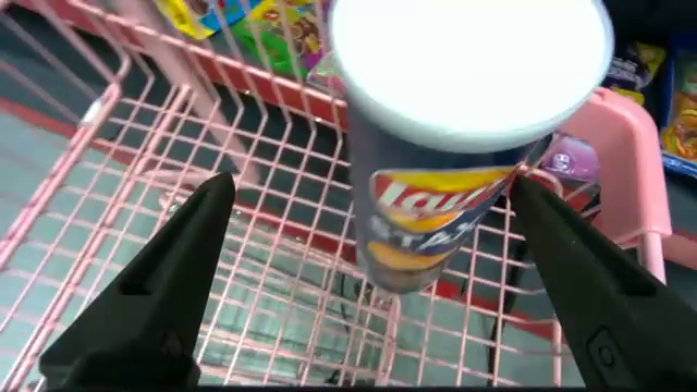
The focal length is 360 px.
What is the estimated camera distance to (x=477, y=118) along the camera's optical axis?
0.273 feet

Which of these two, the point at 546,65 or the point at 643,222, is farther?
the point at 643,222

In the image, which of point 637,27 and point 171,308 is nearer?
point 171,308

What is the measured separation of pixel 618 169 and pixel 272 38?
399 millimetres

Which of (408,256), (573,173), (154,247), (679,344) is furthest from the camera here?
(573,173)

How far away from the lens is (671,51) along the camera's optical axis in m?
0.475

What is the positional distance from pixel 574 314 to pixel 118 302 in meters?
0.113

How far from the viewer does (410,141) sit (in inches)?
3.51

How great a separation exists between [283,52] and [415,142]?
0.403 meters

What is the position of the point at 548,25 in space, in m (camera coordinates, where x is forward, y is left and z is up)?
(0.091, -0.051, 0.046)

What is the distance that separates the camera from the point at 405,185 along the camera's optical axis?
0.109m

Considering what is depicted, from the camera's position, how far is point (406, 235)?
14.3 centimetres

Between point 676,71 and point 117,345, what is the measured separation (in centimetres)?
64.9

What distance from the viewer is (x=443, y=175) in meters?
0.101

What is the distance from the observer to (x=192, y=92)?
0.369 metres

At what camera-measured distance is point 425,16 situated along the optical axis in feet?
0.297

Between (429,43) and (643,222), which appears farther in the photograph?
(643,222)

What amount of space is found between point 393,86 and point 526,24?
4.0cm

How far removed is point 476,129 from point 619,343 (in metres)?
0.057

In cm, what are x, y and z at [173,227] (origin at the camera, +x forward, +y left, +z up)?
(9.6, 4.8, -0.6)

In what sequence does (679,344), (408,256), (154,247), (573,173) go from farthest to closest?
1. (573,173)
2. (408,256)
3. (154,247)
4. (679,344)

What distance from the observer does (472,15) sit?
0.091 metres

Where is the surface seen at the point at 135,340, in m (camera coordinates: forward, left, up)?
(0.070, 0.043, -0.027)
